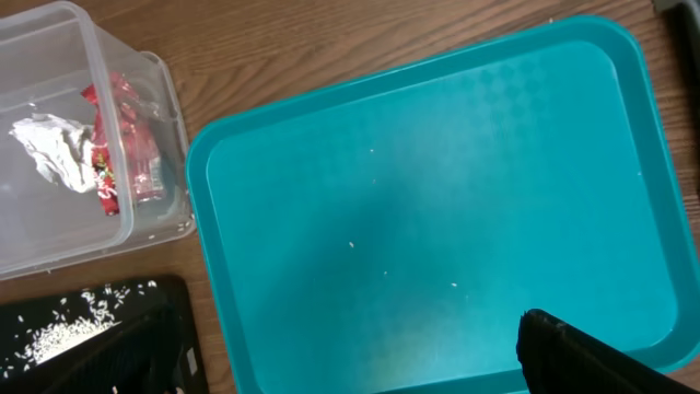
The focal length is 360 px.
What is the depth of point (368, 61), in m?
0.331
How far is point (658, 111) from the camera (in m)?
0.297
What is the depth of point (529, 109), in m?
0.310
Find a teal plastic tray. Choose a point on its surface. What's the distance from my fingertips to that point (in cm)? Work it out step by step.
Where the fingertips would meet: at (347, 324), depth: about 9.5 cm
Teal plastic tray: at (443, 196), depth: about 32.0 cm
Ahead = object depth - fingertip depth = 32.0 - 9.5 = 22.5 cm
Right of the fingertips: about 8.4 cm
Down from the fingertips: about -3.5 cm
Distance = sqrt(ahead^2 + right^2 + down^2) = sqrt(22.5^2 + 8.4^2 + (-3.5)^2) = 24.3 cm
